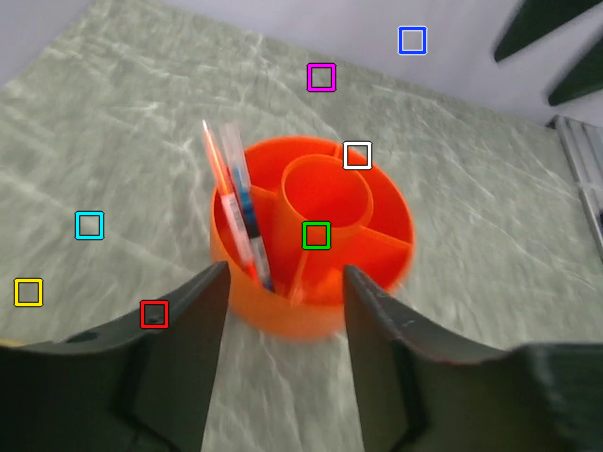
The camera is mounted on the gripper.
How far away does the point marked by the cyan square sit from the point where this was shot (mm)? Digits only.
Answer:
320
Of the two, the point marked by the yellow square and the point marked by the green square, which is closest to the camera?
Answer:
point marked by the green square
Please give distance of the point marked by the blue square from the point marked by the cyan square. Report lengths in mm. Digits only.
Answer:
485
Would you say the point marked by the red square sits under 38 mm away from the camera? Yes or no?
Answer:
no
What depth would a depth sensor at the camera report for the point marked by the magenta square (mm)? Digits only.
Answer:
510
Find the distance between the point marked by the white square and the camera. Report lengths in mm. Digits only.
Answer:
305
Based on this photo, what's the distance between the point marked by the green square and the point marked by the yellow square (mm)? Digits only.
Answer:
228
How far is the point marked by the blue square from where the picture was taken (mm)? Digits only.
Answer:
528
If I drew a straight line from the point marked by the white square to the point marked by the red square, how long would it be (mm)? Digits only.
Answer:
243
